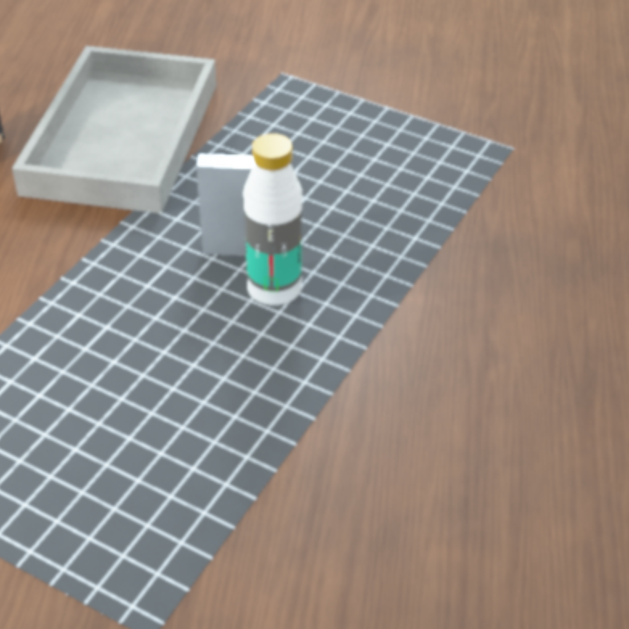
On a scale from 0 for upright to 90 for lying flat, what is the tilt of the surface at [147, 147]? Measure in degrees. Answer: 90 deg
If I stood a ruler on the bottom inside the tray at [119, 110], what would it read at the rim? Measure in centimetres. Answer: 2.4 cm
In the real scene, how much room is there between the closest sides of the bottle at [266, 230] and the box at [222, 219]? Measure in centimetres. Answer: 1.7 cm
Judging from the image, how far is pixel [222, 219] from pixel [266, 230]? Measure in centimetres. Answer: 8.3 cm
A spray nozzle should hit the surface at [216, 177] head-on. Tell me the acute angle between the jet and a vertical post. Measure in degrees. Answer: 90 deg
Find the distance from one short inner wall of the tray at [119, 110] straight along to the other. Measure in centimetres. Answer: 19.6 cm
